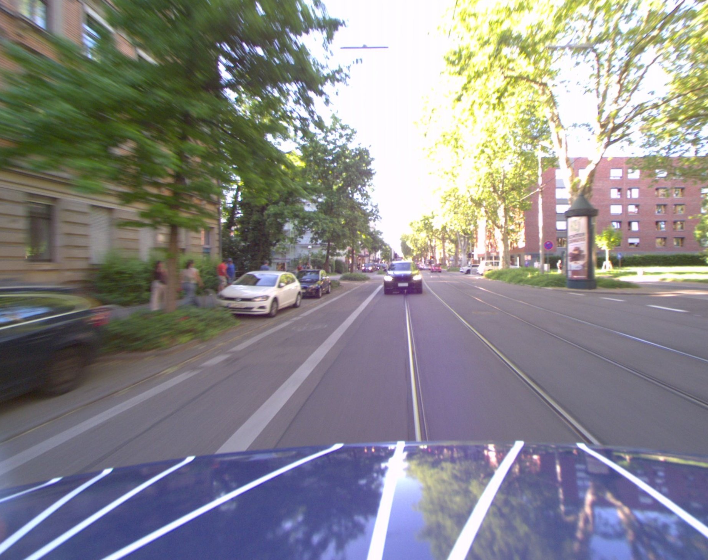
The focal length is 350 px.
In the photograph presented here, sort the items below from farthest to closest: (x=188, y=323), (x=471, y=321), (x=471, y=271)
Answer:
1. (x=471, y=271)
2. (x=471, y=321)
3. (x=188, y=323)

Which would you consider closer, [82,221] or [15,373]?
[15,373]

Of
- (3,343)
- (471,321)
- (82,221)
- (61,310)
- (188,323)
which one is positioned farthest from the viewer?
(82,221)

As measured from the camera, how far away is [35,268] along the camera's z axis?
11.8 metres

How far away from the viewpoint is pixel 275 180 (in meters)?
9.75

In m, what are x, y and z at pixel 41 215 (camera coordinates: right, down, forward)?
(-9.91, -2.11, 12.77)

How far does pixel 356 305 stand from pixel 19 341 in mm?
10614

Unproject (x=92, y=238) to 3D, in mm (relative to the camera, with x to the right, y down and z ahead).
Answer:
(-9164, -1522, 13931)

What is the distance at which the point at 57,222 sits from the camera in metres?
12.4

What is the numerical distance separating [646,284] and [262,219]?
25.2m

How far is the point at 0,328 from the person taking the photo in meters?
4.58

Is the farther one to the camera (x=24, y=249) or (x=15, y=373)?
(x=24, y=249)

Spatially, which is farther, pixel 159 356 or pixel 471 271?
pixel 471 271

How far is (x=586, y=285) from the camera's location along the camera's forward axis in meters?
17.3

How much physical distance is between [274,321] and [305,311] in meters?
2.42

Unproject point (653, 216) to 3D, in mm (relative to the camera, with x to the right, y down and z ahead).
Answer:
(54332, -11503, 56116)

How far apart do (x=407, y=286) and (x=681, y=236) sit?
227 ft

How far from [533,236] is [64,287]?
63.3m

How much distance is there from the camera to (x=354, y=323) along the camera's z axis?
10.3 metres

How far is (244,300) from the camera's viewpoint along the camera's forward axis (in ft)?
36.6

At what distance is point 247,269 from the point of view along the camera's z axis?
2701 centimetres

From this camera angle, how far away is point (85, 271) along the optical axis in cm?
1325

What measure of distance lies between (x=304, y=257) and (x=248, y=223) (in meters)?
25.8
